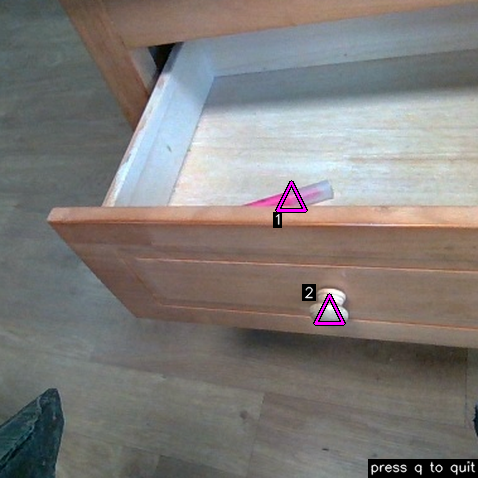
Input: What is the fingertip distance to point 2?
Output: 22.5 centimetres.
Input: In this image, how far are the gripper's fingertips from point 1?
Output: 33.3 centimetres.
